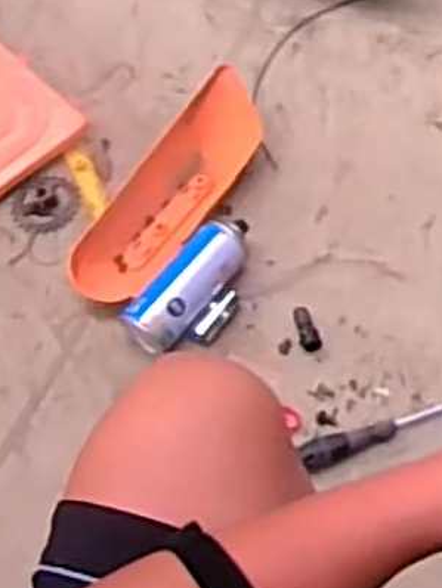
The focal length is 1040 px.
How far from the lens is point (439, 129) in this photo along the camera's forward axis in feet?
4.362

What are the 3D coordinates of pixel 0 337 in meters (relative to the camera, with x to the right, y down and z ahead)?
(-0.258, 0.050, 1.241)

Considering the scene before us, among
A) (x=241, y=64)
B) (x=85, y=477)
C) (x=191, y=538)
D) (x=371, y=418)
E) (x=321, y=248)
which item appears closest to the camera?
(x=191, y=538)

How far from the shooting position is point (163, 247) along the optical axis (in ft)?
4.164

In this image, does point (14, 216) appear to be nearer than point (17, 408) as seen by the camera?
No

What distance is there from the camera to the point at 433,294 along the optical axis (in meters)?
1.211

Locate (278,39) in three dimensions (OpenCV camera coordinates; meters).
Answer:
(0.082, -0.361, 1.450)

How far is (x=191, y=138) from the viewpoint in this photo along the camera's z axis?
1.317m

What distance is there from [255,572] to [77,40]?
1102 mm

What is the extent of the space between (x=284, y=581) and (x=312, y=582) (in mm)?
14

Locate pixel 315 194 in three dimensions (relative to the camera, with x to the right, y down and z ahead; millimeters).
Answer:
(119, -126, 1299)

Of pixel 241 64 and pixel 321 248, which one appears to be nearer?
pixel 321 248

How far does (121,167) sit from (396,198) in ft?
1.161

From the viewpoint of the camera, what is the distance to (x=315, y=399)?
1.148 metres

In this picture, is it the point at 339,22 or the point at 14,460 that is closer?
the point at 14,460

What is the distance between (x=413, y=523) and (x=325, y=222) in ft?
2.557

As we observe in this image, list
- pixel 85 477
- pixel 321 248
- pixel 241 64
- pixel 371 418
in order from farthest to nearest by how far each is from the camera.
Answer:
pixel 241 64 > pixel 321 248 > pixel 371 418 > pixel 85 477

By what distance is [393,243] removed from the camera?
1256 millimetres

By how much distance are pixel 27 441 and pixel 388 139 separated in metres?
0.585

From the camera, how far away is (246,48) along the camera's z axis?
1442 millimetres

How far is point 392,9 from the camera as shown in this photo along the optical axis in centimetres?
146.0

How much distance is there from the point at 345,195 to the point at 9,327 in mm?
440

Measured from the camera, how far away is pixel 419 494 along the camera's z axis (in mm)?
529
